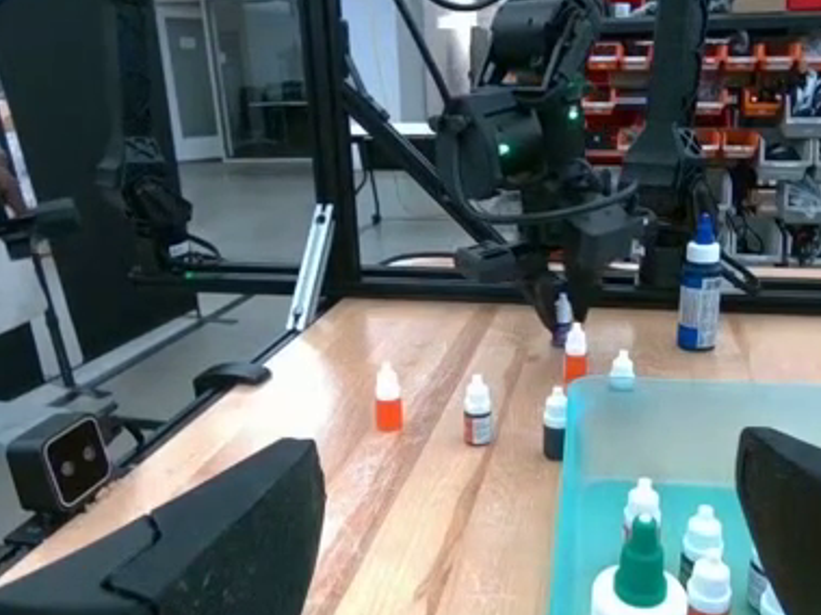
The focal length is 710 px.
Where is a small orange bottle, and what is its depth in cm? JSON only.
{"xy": [388, 386], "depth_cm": 49.7}
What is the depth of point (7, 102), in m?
2.232
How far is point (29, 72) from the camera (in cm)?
228.5
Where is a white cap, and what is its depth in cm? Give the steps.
Location: (711, 579)
Edges: (709, 557), (709, 613)
Span in pixels = 613 - 557 = 56 px
True span ≈ 2.3 cm
Depth = focal length · true span / span in pixels = 710 · 2.3 / 56 = 29.2 cm
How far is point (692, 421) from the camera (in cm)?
41.2
